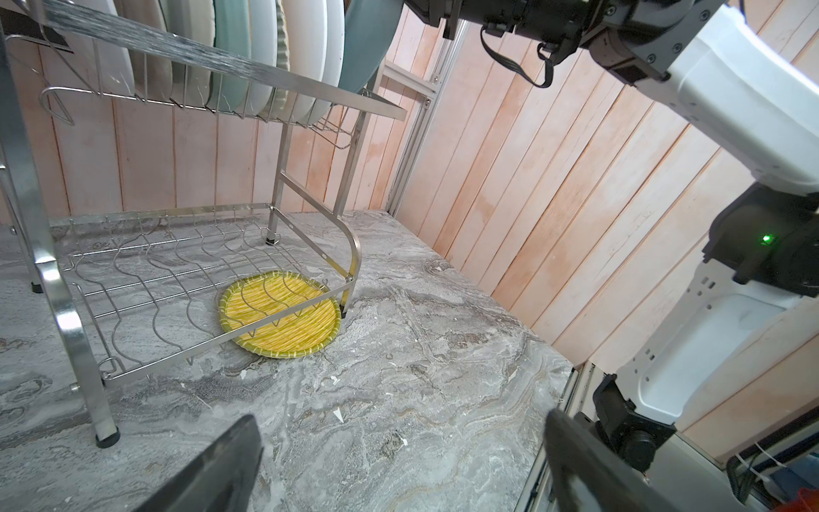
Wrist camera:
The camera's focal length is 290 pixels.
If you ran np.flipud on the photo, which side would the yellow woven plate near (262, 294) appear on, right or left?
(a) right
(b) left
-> (b) left
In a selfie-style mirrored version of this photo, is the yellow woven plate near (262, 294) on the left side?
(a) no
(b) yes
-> (a) no
